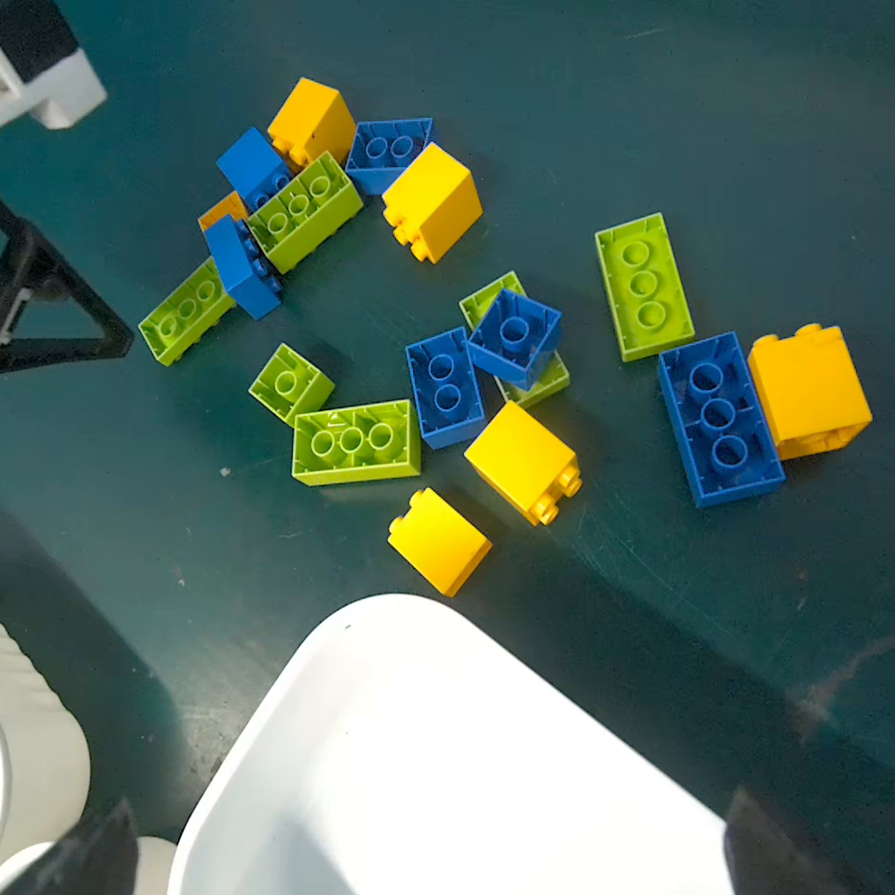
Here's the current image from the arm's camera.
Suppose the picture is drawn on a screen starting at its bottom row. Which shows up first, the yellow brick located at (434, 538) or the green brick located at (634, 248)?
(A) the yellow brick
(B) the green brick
A

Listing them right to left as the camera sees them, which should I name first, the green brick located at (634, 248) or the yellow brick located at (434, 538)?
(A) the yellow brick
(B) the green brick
B

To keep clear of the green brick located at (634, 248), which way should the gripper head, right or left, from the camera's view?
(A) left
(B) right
A

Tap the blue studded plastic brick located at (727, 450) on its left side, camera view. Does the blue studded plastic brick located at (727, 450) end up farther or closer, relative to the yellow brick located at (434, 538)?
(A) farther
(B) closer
A

